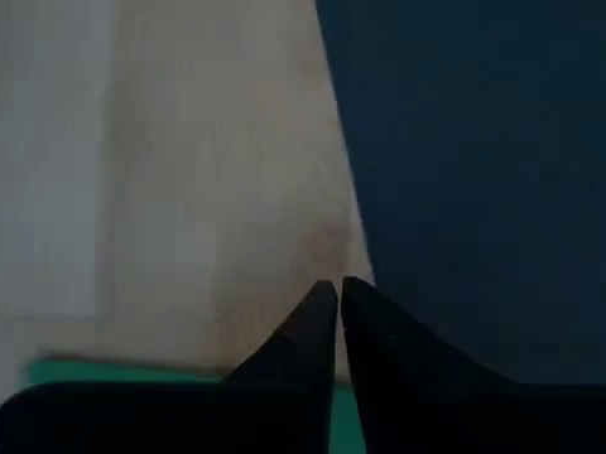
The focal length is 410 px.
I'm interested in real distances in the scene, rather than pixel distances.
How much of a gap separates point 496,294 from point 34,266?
0.504 ft

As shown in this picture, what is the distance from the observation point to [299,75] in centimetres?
13.6

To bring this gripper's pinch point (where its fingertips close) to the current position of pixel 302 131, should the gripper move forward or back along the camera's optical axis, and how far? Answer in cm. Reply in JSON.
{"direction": "forward", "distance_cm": 2.5}

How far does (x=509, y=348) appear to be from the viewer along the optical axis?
0.124m

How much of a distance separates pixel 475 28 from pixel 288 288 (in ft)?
0.335

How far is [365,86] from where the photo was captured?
0.133 meters

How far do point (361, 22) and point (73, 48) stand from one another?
0.334ft

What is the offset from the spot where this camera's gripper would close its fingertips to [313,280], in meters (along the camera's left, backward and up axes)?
(0.005, -0.022, 0.002)

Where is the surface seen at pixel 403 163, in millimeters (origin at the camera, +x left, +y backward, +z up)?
(-32, -130, 20)

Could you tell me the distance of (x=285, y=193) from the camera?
5.26 inches

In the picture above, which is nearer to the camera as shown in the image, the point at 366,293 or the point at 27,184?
the point at 366,293

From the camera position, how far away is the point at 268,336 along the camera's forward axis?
132 millimetres

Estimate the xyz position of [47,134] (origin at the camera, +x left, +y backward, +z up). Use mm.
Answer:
(91, -143, 33)

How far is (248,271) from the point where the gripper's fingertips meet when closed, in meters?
0.036

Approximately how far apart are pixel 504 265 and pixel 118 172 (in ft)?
0.425

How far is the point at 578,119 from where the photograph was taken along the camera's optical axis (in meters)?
0.126

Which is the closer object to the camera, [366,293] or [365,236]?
[366,293]

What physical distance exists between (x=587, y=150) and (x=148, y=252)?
0.143 meters

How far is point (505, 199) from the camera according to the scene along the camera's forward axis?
0.127m

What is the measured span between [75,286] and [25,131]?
5.9 cm

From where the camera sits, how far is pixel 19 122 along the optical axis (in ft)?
0.474

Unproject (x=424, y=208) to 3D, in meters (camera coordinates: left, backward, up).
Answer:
(-0.038, -0.129, 0.006)

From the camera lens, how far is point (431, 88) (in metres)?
0.131

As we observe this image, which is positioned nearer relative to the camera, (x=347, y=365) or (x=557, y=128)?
(x=347, y=365)

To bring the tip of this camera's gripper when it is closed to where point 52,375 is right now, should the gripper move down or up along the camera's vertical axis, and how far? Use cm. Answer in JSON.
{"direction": "down", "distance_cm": 3.2}
